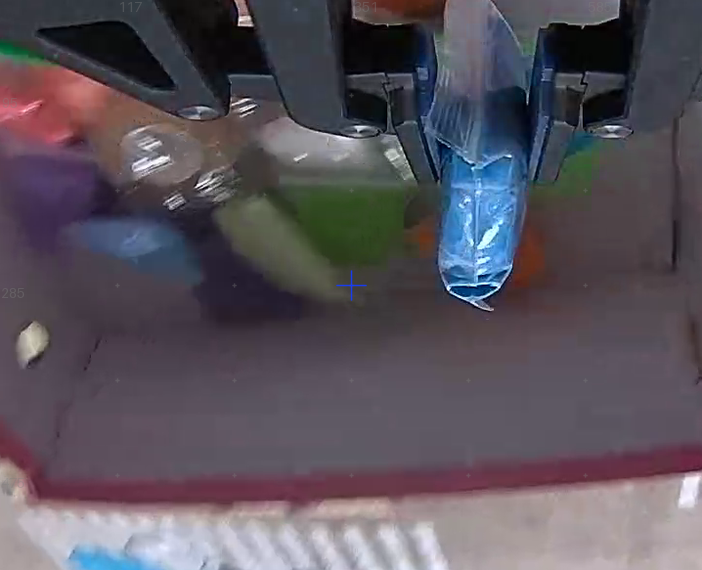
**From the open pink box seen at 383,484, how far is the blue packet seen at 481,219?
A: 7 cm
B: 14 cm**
B

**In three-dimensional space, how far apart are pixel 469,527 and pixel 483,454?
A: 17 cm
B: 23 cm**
B

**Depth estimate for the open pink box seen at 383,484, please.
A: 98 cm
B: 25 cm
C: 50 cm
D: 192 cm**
B

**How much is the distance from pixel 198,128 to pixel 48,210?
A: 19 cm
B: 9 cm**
B

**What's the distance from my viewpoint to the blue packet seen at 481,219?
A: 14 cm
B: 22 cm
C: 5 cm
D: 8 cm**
A

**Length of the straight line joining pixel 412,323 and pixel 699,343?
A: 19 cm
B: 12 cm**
B

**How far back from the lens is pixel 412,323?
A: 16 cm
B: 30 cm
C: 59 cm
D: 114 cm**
B

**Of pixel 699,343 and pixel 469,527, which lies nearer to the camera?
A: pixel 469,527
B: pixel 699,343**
B

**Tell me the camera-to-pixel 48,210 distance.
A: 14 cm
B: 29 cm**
B

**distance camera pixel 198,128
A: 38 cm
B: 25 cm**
B

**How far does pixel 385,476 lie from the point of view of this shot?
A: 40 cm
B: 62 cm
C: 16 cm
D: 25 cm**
D

